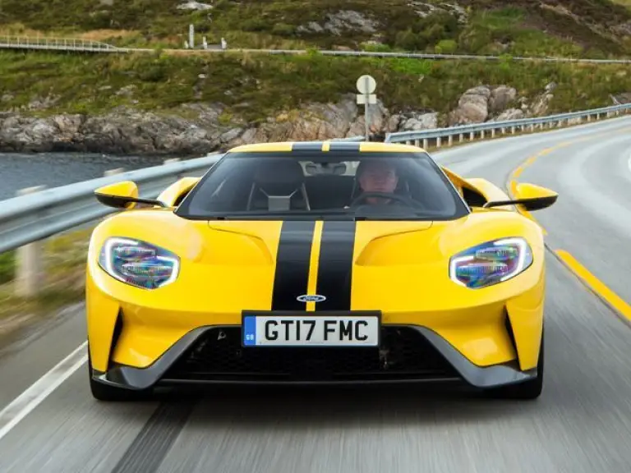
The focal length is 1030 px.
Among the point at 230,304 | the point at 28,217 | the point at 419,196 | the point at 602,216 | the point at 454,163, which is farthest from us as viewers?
the point at 454,163

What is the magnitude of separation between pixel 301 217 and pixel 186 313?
984 millimetres

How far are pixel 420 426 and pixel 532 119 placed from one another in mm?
43764

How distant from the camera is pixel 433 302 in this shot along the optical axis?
159 inches

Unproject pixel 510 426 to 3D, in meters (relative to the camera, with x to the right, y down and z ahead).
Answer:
(0.78, 0.76, 4.08)

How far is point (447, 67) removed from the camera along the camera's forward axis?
7825 centimetres

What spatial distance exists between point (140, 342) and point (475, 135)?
127 feet

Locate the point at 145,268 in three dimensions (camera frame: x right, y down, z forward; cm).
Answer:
(-71, 13, 429)

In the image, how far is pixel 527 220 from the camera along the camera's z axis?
15.7 feet

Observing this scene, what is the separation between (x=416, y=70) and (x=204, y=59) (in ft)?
53.3

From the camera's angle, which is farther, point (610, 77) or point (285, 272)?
point (610, 77)

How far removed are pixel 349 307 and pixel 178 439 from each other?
2.72 ft

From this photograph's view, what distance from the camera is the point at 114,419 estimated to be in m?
4.25

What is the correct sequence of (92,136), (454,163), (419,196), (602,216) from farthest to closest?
1. (92,136)
2. (454,163)
3. (602,216)
4. (419,196)

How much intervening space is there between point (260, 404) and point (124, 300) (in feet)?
2.43

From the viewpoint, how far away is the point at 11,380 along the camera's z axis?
16.4 feet

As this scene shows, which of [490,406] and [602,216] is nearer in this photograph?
[490,406]

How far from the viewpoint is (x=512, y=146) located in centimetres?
3381

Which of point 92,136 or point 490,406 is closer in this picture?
point 490,406

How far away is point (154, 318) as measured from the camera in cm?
408

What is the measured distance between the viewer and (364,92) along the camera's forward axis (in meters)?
29.1

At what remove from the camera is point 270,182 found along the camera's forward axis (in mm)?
5629

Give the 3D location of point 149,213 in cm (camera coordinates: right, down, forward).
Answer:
(-80, -11, 494)
